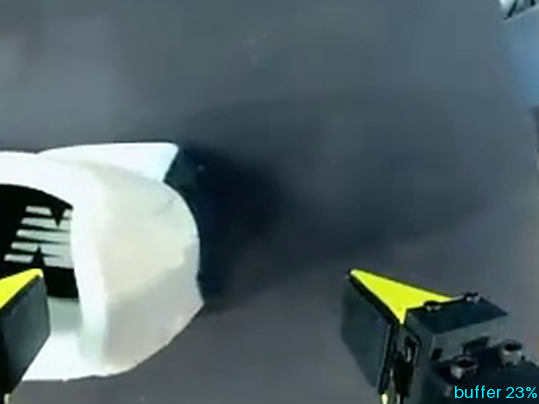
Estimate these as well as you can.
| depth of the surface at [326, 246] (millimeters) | 225 |
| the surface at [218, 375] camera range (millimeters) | 223 |
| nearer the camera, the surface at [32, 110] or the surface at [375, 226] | surface at [32, 110] |
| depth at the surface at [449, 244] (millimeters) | 238 |
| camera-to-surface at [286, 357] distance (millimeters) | 228 |
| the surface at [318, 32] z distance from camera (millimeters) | 214 |
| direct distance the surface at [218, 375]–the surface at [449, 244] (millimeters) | 154 |
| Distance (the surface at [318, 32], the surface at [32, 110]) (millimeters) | 164 |
